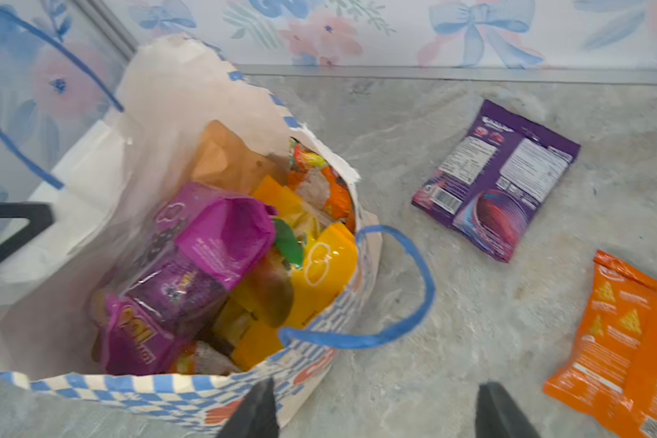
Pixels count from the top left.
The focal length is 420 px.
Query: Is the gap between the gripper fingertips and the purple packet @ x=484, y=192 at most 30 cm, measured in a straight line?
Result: no
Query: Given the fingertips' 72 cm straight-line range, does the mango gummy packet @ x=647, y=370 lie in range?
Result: yes
